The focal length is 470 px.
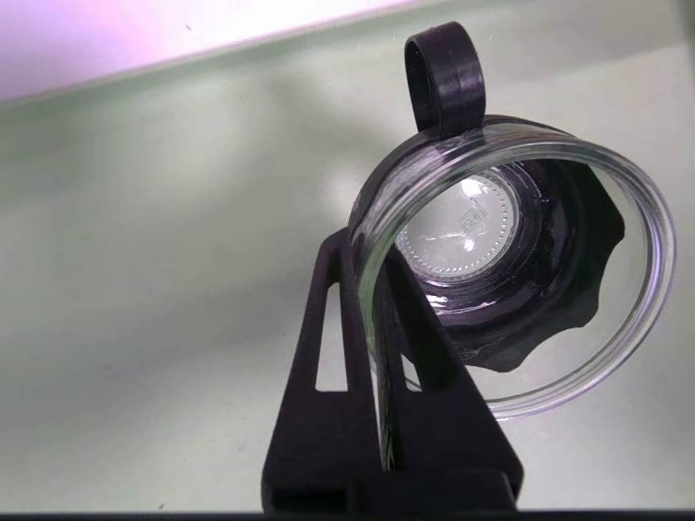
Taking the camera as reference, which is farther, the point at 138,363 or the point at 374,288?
the point at 138,363

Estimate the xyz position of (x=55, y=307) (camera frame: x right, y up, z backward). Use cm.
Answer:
(-12.6, -2.0, -19.3)

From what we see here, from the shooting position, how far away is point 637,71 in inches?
8.95

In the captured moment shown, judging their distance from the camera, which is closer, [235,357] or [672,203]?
[235,357]

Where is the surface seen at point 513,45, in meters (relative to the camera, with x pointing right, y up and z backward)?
(0.077, 0.100, -0.220)

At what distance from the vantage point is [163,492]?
0.197 meters

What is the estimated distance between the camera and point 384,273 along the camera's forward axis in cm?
10.6

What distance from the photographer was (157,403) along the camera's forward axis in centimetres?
19.8

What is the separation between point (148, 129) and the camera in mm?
200

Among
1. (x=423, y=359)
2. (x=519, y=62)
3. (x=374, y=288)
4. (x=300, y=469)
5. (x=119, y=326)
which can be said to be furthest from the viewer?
(x=519, y=62)

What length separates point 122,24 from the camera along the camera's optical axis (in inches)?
7.91

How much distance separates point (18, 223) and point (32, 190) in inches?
0.60

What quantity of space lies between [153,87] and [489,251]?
0.158 m

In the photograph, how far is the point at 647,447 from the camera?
0.735 feet

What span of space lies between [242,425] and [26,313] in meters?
0.105

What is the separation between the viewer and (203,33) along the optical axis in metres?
0.205

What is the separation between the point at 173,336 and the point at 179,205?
58 millimetres
